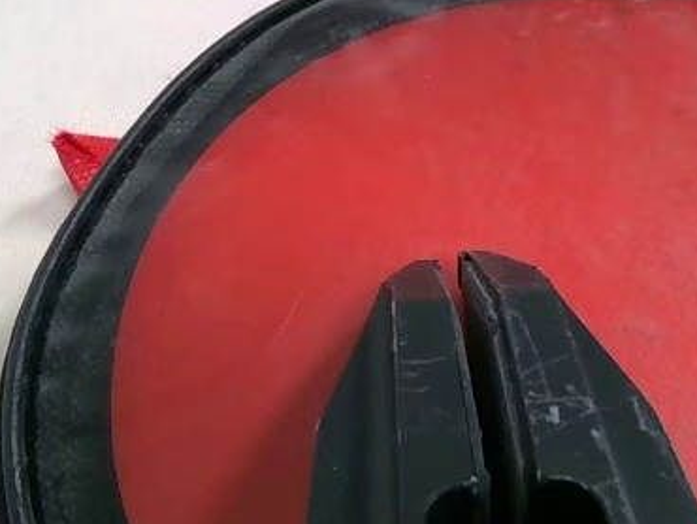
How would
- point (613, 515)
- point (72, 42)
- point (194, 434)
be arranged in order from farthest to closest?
point (72, 42), point (194, 434), point (613, 515)

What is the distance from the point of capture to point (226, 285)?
11.6 cm

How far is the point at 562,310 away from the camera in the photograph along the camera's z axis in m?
0.075

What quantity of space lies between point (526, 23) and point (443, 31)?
0.66 inches

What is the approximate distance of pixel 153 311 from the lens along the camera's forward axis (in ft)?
0.369

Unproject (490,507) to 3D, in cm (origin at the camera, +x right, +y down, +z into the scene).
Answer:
(1.2, 2.1, 6.5)

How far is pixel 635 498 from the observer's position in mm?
60

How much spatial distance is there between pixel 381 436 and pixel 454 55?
9.4 centimetres

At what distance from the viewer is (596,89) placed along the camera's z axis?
0.134m

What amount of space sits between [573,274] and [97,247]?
0.072 meters

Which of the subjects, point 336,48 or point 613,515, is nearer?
point 613,515

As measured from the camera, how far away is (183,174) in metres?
0.125

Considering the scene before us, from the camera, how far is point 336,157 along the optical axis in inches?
5.07

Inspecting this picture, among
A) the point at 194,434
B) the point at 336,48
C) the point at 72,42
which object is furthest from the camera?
the point at 72,42

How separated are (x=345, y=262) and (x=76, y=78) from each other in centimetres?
10.1

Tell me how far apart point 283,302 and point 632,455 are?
62 millimetres

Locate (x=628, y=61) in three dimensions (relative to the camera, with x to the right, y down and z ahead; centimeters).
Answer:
(5.3, -3.8, 13.6)

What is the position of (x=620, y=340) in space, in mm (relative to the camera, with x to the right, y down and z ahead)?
(39, 11, 107)

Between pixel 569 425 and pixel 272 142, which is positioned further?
pixel 272 142

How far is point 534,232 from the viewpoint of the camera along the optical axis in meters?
0.118

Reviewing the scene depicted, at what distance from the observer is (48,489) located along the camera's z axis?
9.5 cm

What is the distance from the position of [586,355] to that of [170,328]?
64 millimetres

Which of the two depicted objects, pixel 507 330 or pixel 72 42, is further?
pixel 72 42
